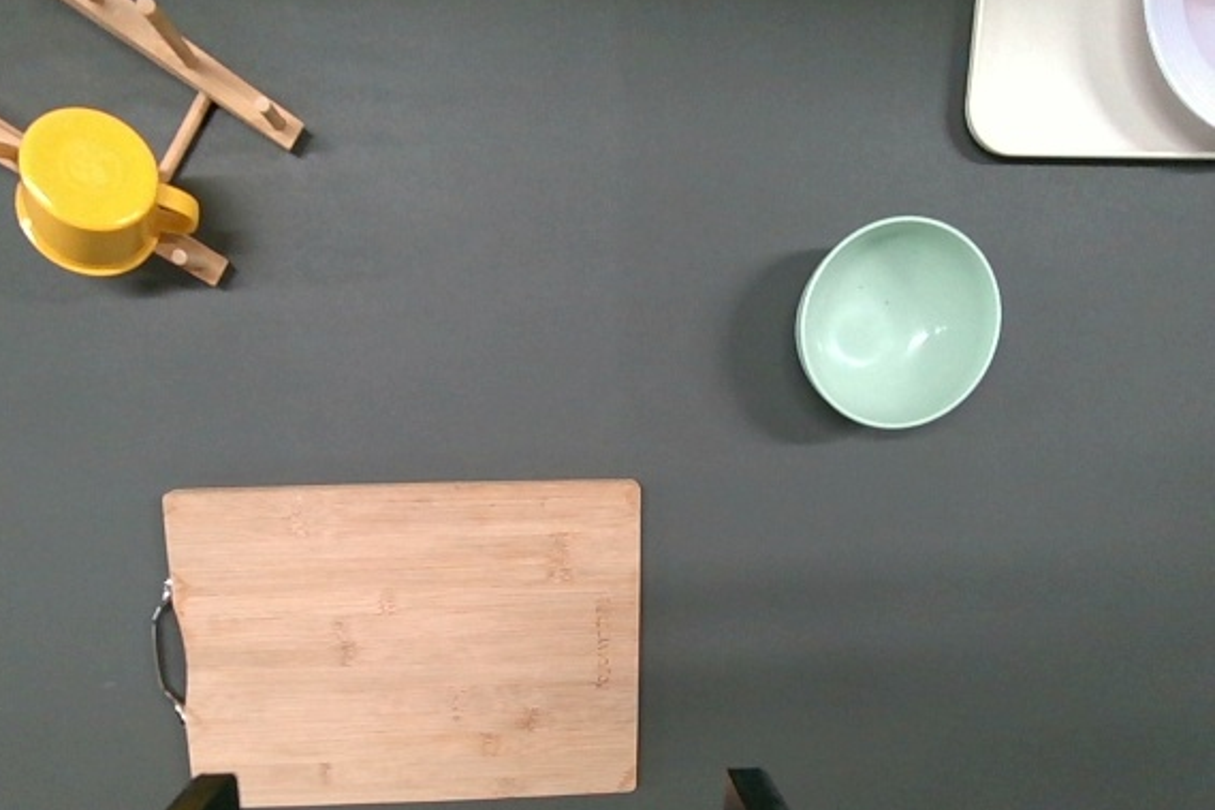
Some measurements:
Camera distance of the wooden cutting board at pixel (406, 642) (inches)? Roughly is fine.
24 inches
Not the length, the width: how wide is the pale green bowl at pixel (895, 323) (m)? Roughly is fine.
0.13 metres
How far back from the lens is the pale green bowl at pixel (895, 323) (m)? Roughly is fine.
0.57 metres
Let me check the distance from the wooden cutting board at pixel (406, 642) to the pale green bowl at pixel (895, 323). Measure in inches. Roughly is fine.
16 inches
